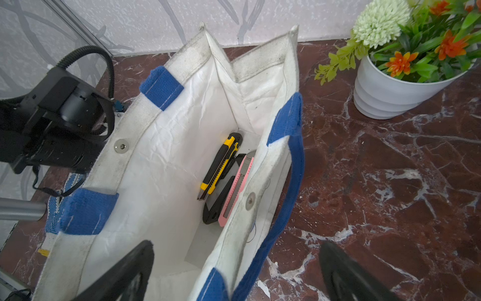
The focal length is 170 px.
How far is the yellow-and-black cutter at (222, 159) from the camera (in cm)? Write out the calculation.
Actual span ~ 15.3 cm
Opposite edges: (202, 199), (237, 132)
Apparent span = sqrt((237 - 202)**2 + (199 - 132)**2) = 76 px
Distance from the camera = focal length * actual span / apparent span = 170 * 15.3 / 76 = 34.2 cm
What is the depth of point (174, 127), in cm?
23.1
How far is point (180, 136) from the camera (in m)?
0.244
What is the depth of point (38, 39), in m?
0.545
